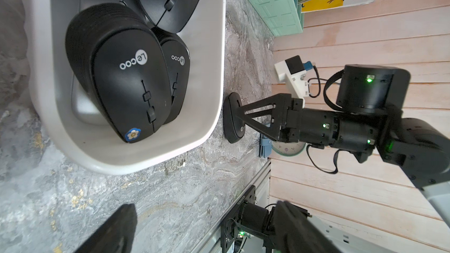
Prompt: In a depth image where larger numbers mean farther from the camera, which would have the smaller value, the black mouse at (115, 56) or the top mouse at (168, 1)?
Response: the black mouse

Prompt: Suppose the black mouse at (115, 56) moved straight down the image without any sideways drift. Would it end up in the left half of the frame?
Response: yes

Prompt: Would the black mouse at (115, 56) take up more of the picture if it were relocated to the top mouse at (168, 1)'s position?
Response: no

